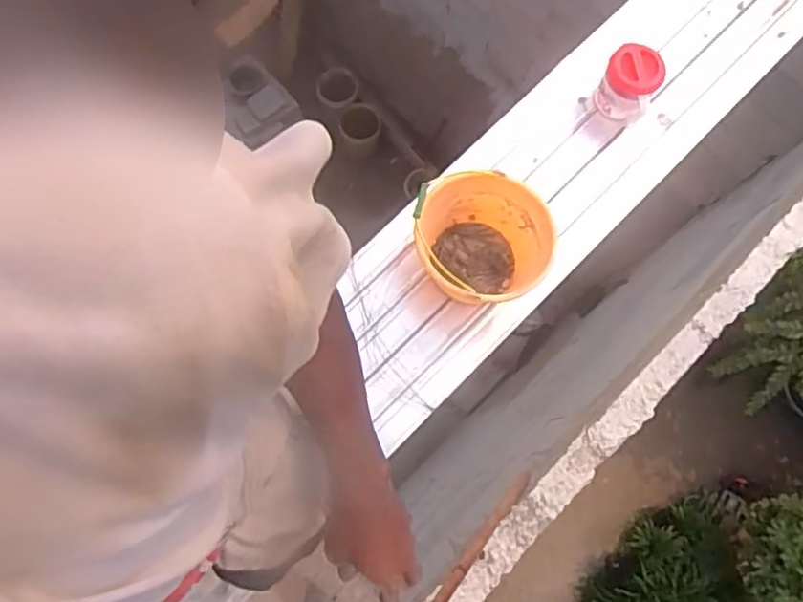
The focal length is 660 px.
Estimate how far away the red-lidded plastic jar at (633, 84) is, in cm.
159.7
